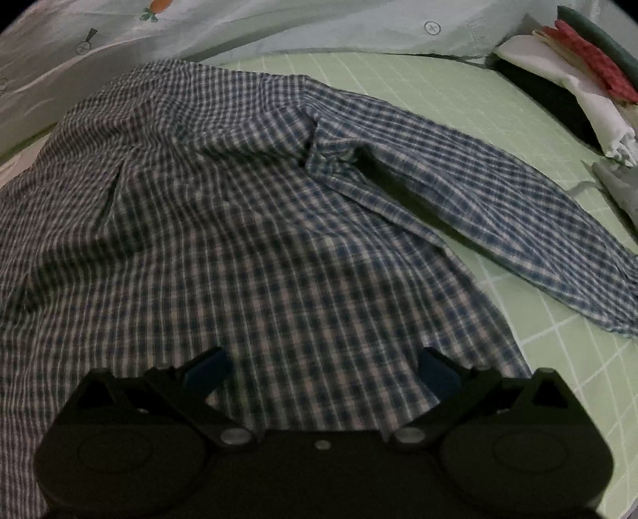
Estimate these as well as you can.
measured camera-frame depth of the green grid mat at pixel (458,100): 326 mm.
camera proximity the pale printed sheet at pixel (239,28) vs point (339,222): Point (339,222).
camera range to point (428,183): 167 mm.
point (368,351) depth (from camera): 150 mm.
